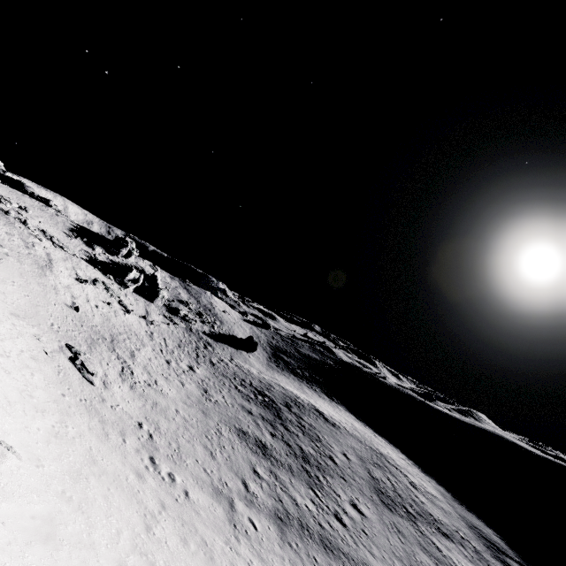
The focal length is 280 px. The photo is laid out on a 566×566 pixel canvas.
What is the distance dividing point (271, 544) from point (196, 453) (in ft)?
20.3

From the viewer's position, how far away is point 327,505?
19.4 meters

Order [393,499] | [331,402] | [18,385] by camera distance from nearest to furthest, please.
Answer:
[18,385] < [393,499] < [331,402]

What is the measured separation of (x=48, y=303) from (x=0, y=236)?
7923mm

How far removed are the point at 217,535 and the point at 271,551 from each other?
3123 mm

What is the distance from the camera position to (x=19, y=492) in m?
6.58

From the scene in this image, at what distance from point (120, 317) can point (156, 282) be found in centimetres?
1538

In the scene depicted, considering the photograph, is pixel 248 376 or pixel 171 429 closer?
pixel 171 429

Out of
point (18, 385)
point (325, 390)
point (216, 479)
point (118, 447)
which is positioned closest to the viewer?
point (18, 385)

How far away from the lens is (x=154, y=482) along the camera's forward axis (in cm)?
1214

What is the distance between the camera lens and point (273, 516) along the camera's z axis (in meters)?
15.4

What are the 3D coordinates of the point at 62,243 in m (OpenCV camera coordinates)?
(-25.17, -4.49, 32.28)

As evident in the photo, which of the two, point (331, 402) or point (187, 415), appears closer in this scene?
point (187, 415)

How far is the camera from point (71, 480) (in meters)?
8.48

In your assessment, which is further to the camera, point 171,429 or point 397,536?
point 397,536

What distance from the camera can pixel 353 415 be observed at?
160 ft

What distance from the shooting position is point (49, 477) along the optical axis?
7.95 metres

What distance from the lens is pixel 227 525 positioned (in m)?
12.7

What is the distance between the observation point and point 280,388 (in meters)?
41.2

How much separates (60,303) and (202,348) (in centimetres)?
2066

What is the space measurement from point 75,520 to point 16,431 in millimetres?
3225

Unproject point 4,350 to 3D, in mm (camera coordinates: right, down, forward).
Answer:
(-11356, 2762, 11555)

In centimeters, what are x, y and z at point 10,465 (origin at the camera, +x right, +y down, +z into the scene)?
(-682, 456, 707)
